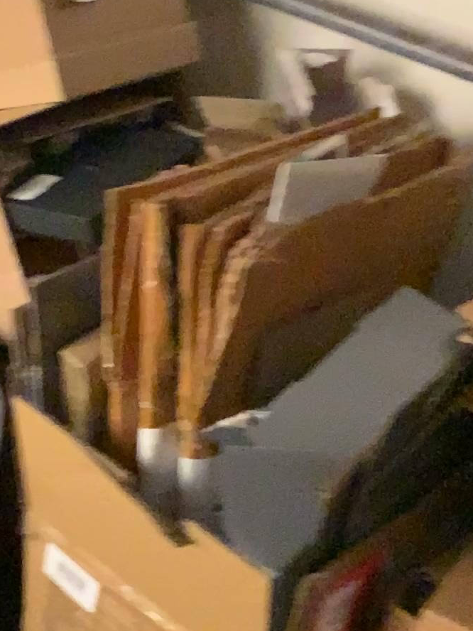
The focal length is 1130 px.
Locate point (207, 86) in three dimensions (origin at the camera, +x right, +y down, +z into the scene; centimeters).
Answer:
(-5, -36, 184)

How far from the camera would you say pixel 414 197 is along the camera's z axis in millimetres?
1363

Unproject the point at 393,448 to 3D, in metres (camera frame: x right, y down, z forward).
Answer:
(0.16, 0.14, 1.17)

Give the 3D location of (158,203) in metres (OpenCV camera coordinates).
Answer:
(-0.09, -0.12, 1.26)

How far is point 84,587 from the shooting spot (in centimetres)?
141

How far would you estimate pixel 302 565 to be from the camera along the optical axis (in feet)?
3.81

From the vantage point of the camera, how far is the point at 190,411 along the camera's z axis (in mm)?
1240

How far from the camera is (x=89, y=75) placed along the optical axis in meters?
1.49

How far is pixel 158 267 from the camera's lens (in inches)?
48.2

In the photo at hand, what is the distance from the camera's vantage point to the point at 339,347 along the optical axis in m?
1.28

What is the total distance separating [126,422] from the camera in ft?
4.19

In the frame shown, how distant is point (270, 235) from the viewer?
1192 mm
